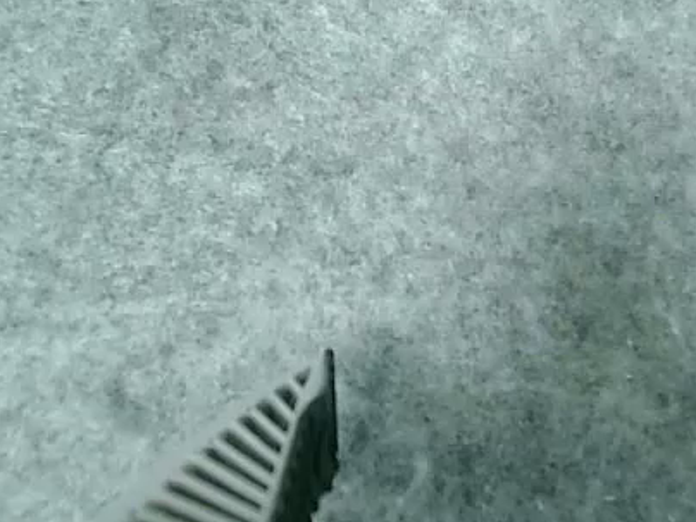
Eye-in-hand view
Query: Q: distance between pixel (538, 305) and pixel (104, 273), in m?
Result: Approx. 0.088 meters.
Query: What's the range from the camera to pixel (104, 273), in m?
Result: Approx. 0.159 meters.
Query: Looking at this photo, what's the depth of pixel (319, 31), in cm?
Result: Approx. 17.0 centimeters.
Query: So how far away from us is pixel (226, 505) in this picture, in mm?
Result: Approx. 92 millimeters.
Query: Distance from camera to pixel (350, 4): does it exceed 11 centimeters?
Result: Yep.
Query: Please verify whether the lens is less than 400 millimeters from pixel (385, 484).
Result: Yep.
